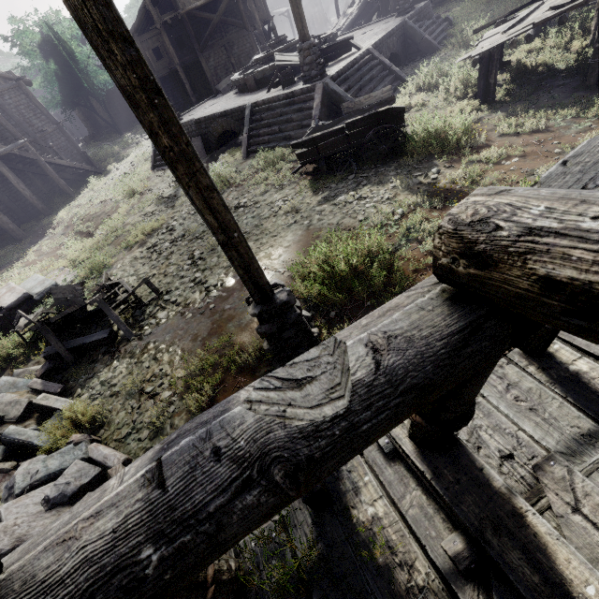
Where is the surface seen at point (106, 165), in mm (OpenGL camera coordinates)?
(-15750, 10945, -24406)

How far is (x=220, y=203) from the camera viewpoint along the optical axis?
9.76 feet

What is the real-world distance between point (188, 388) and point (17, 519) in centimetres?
234

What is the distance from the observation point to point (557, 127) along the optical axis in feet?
21.6

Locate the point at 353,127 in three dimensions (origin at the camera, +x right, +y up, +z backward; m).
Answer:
(1.45, 4.64, -8.09)

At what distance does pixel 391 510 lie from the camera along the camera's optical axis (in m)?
2.84

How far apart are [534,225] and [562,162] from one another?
0.59m

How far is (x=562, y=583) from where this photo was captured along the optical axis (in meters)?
2.03

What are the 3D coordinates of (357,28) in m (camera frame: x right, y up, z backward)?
(3.62, 16.76, -18.53)

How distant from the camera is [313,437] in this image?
3.76 feet

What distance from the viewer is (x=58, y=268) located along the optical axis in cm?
1152

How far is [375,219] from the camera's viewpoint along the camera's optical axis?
20.4ft

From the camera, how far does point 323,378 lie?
1328 mm

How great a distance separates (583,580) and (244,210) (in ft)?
30.6

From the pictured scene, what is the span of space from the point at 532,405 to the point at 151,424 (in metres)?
5.04

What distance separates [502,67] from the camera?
10.1m

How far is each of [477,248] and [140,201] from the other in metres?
15.9

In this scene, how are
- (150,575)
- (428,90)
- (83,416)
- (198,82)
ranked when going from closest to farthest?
(150,575)
(83,416)
(428,90)
(198,82)

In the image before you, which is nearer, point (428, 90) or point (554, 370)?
point (554, 370)

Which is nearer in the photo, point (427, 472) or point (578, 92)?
point (427, 472)

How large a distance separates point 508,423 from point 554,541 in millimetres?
926

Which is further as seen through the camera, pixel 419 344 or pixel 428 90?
pixel 428 90

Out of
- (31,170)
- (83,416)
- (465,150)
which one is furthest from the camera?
(31,170)
